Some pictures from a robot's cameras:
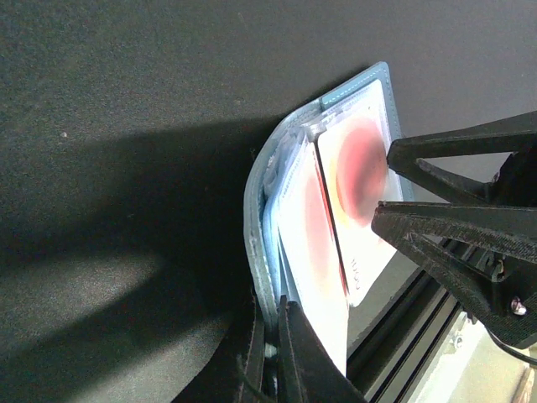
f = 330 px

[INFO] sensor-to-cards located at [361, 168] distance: 15 cm
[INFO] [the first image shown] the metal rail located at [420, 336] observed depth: 26 cm
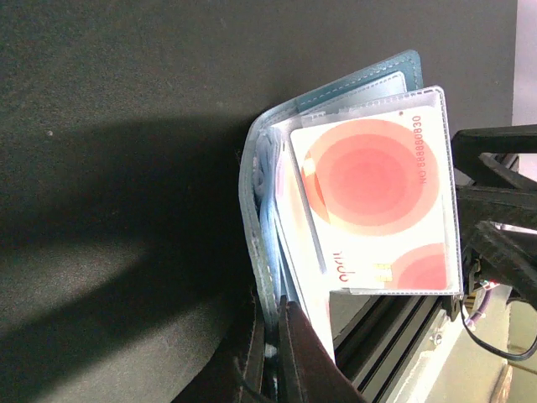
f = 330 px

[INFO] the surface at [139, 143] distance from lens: 10 cm
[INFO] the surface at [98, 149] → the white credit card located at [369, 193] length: 10 cm
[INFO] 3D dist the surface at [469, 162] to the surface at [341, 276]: 8 cm
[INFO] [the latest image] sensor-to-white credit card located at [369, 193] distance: 13 cm
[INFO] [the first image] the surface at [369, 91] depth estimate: 16 cm
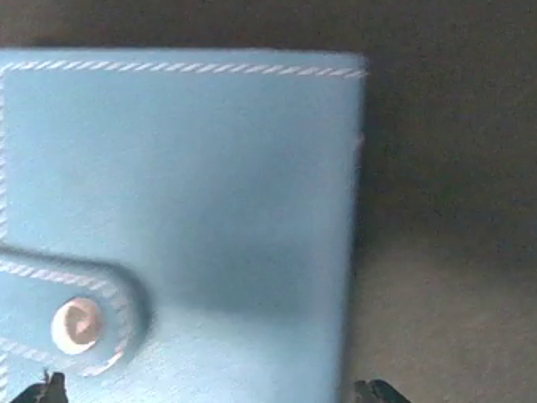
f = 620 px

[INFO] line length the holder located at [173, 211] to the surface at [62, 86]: 3 cm
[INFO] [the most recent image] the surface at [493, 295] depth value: 13 cm
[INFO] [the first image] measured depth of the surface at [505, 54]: 34 cm
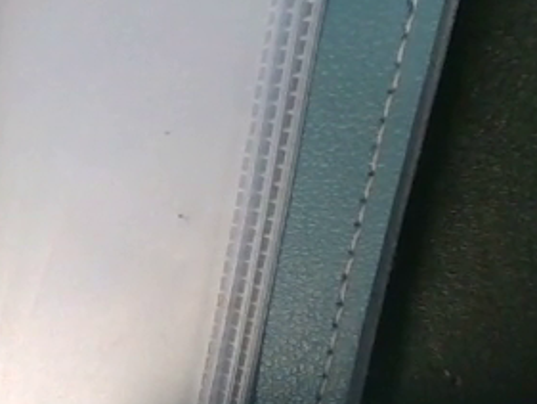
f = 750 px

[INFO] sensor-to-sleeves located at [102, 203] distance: 10 cm
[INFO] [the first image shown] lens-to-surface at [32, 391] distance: 8 cm
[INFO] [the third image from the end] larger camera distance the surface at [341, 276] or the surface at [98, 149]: the surface at [341, 276]
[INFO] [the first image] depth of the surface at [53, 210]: 8 cm
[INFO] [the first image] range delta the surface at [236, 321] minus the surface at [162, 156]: -2 cm
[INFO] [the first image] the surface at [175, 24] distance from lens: 10 cm
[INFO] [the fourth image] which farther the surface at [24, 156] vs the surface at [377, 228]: the surface at [24, 156]
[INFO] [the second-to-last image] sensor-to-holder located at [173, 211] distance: 11 cm
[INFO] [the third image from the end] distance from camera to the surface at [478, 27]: 34 cm
